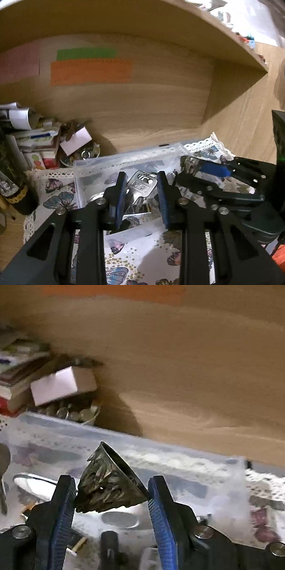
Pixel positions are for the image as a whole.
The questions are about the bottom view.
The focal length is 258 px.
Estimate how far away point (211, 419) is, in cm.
36.2
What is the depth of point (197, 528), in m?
0.079
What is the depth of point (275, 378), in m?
0.295
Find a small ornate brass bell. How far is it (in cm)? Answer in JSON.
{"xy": [108, 483], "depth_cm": 11.2}
